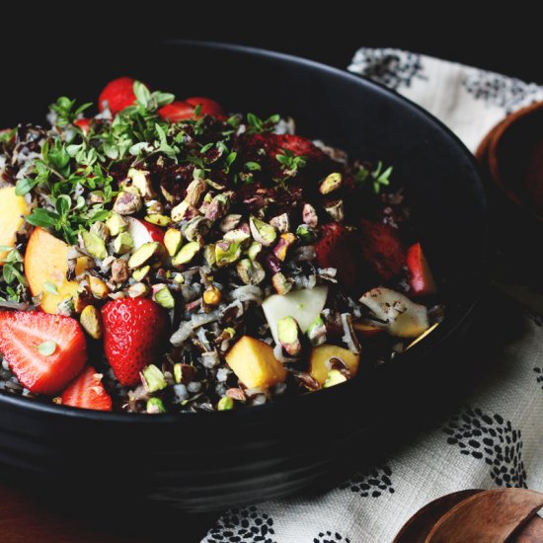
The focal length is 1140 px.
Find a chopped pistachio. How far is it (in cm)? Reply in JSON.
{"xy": [92, 322], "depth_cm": 44.5}
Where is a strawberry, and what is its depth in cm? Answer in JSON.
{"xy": [133, 336], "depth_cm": 43.9}
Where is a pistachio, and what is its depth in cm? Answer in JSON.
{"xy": [289, 336], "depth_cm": 44.4}
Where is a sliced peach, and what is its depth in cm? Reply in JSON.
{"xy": [50, 270], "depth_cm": 46.6}
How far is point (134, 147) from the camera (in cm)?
49.3
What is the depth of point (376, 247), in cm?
51.0
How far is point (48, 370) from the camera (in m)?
0.438
